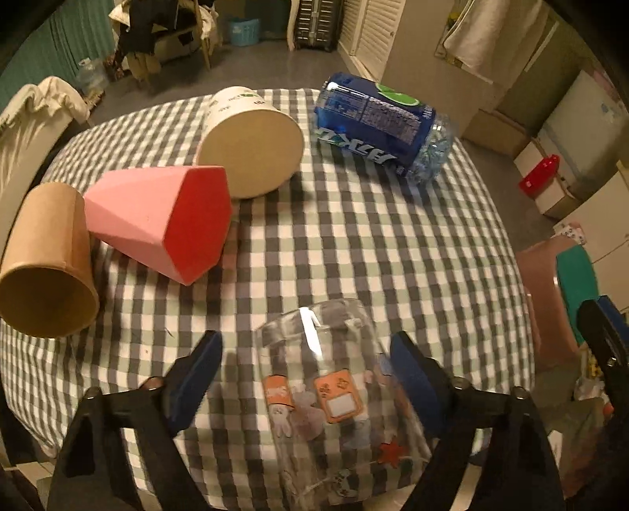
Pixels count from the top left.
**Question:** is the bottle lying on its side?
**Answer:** Yes, it's lying on its side on the table.

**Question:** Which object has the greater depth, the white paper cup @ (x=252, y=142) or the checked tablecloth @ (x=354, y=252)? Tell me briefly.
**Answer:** I'd go with the checked tablecloth.

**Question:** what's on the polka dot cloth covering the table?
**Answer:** the cloth is checked, not polka dot; cups, a bottle and a clear container are on it

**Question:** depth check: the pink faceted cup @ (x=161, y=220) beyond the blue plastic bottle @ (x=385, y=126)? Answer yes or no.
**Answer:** no

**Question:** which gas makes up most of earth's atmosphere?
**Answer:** nitrogen

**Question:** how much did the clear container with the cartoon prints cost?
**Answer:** can't tell from the photo

